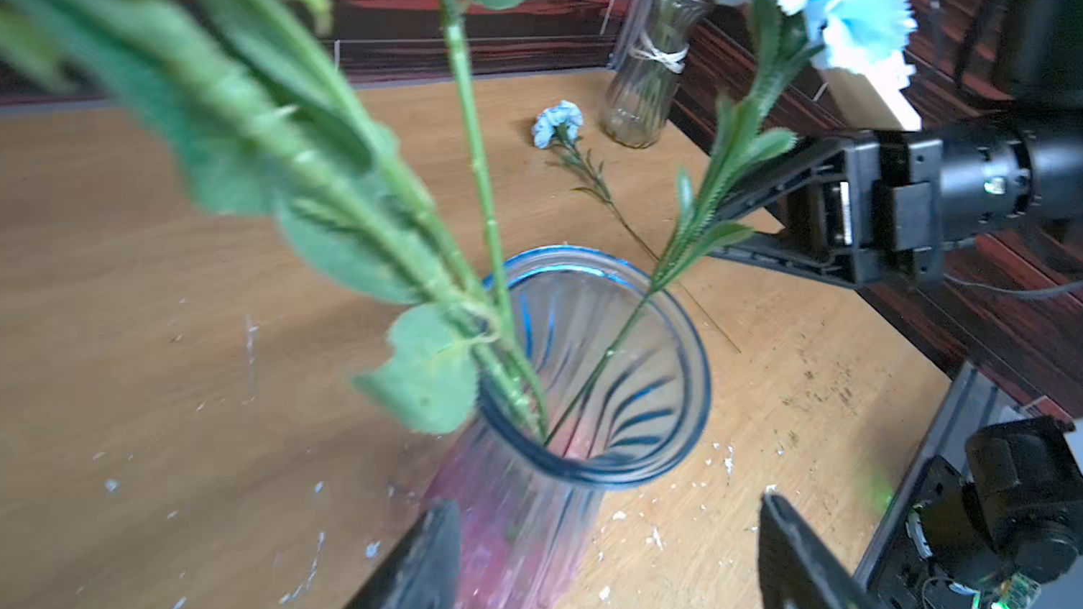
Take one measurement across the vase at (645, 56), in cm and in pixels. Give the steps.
Real size ≈ 8.4 cm
Edges: (625, 48), (681, 70)
Size in pixels = √((681 − 625)² + (70 − 48)²) = 60 px
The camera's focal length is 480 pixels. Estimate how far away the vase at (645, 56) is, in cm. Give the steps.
Distance = focal length × real size / size in pixels = 480 × 8.4 / 60 = 67.2 cm
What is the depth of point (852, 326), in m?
0.633
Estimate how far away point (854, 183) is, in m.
0.215
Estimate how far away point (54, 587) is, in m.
0.248
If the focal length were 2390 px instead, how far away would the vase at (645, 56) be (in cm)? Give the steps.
Distance = focal length × real size / size in pixels = 2390 × 8.4 / 60 = 334.6 cm
